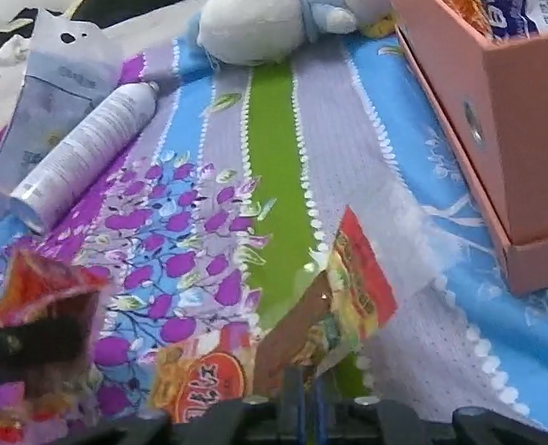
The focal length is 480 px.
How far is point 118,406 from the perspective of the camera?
0.756 feet

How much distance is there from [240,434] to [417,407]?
0.119 metres

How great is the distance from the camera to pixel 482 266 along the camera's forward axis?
212 millimetres

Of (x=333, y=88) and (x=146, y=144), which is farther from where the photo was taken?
(x=146, y=144)

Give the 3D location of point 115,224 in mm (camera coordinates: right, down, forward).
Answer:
(-132, 0, 385)

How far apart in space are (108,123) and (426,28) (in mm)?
371

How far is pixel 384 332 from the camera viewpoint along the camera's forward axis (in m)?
0.209

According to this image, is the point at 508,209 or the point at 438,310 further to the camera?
the point at 438,310

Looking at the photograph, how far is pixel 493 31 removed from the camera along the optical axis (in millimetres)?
229

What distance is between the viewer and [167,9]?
0.735 m

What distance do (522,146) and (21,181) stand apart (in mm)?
482

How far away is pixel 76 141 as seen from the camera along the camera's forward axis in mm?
477

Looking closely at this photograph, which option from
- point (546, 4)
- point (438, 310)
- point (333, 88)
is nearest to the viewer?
point (438, 310)

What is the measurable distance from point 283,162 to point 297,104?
3.44 inches

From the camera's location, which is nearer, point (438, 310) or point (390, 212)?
point (438, 310)

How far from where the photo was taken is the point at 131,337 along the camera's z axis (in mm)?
272

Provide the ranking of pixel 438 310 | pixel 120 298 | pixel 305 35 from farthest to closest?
1. pixel 305 35
2. pixel 120 298
3. pixel 438 310

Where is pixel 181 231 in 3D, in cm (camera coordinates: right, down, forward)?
(-6.8, 0.6, 35.4)

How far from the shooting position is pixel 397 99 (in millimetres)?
351

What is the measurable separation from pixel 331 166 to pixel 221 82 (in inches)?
10.38

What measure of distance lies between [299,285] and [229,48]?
0.325 meters

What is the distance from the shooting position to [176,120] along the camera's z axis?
0.504m

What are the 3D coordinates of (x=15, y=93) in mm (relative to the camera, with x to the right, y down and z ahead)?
(-456, -234, 742)
